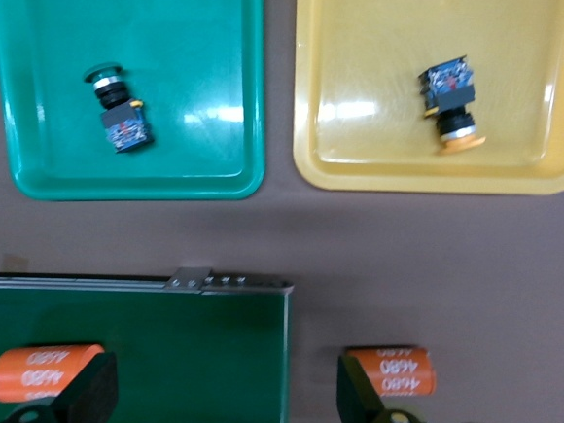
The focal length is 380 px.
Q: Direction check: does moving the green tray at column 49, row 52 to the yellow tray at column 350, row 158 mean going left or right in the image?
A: Right
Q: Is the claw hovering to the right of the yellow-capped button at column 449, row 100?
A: No
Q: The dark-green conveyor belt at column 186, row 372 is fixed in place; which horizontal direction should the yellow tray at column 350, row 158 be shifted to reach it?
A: Left
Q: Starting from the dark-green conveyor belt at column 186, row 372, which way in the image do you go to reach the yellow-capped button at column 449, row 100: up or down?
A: Up
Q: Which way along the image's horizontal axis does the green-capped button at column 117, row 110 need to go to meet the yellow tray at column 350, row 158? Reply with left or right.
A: Right
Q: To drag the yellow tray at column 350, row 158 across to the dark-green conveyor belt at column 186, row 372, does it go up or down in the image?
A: Down
